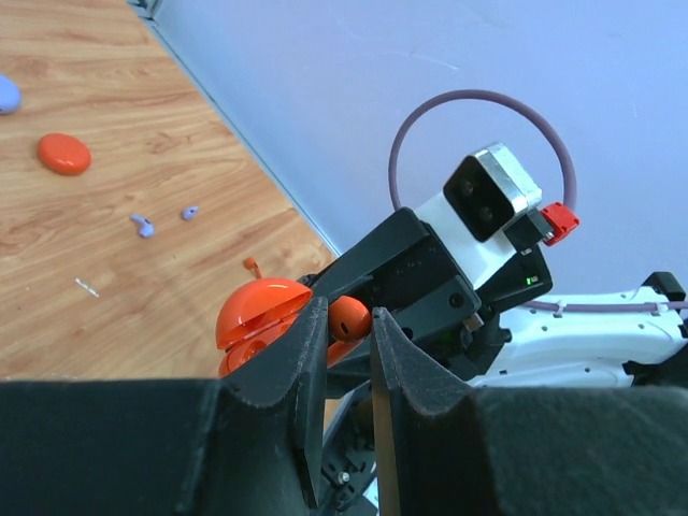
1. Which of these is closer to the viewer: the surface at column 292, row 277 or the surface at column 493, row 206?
I'd say the surface at column 493, row 206.
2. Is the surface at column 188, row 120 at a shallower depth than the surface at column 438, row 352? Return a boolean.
False
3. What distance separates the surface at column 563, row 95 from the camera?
About 604 millimetres from the camera.
